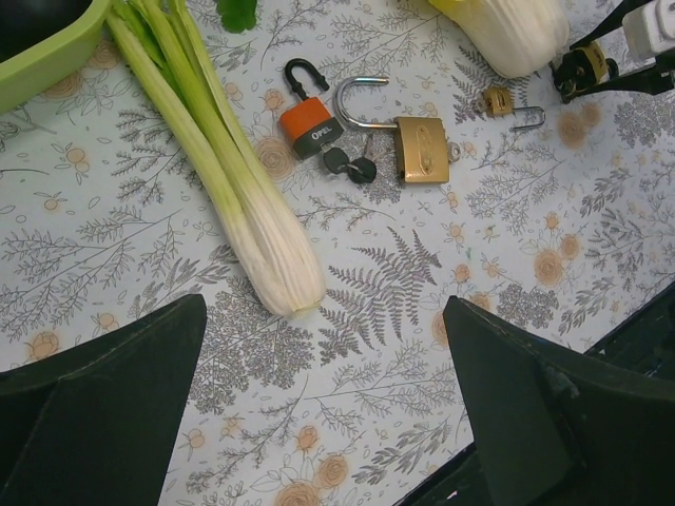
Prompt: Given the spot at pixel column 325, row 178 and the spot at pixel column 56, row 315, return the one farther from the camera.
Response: the spot at pixel column 325, row 178

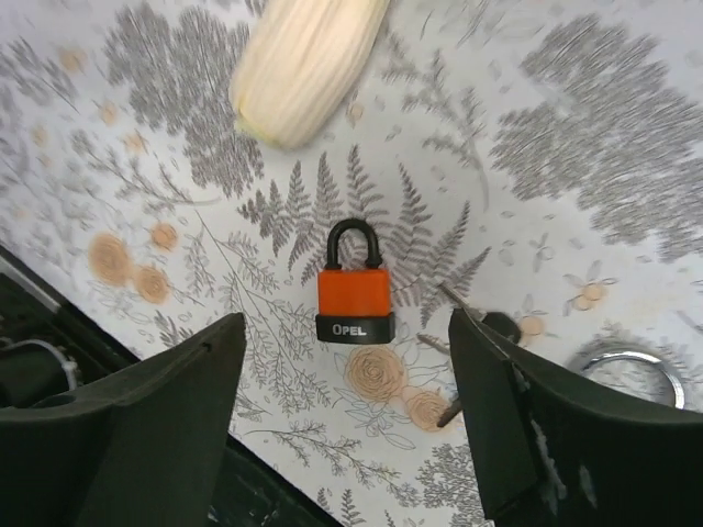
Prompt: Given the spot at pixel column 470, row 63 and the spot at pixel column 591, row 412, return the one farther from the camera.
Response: the spot at pixel column 470, row 63

